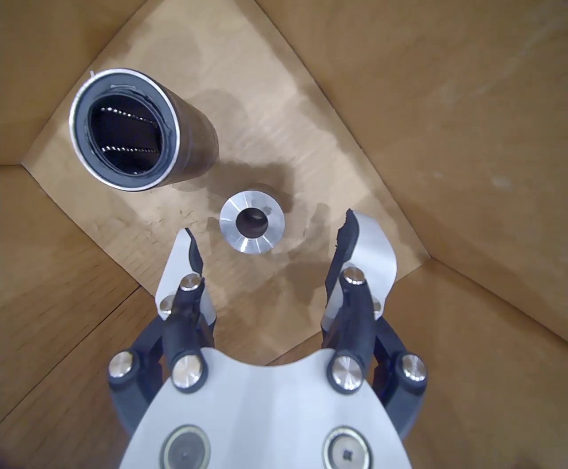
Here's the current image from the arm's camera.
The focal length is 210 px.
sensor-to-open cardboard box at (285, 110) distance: 15cm
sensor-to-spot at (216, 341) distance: 20cm
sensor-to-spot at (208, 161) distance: 14cm
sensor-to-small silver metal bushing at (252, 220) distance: 13cm
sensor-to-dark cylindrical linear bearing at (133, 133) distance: 11cm
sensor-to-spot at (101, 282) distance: 16cm
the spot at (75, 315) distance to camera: 13cm
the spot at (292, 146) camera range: 15cm
